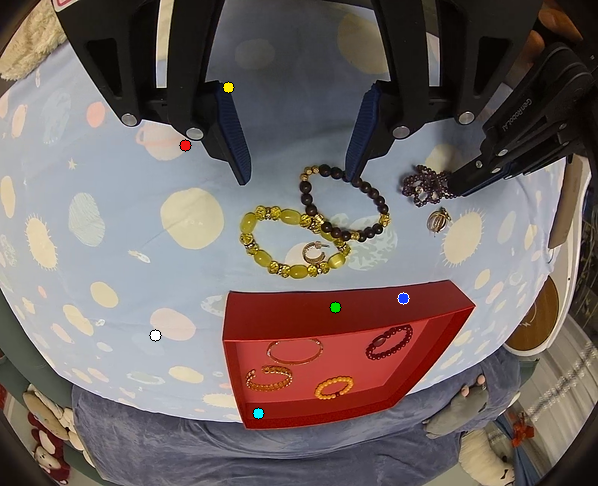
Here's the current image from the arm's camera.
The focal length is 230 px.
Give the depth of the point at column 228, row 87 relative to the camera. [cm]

11.5 cm

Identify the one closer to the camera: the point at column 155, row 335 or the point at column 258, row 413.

the point at column 155, row 335

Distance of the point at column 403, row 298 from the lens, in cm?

19.1 cm

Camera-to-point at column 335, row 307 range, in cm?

17.7 cm

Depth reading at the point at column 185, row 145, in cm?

12.6 cm

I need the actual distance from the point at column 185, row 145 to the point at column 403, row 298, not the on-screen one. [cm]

21.3 cm

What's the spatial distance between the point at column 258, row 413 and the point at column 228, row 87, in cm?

38.8 cm

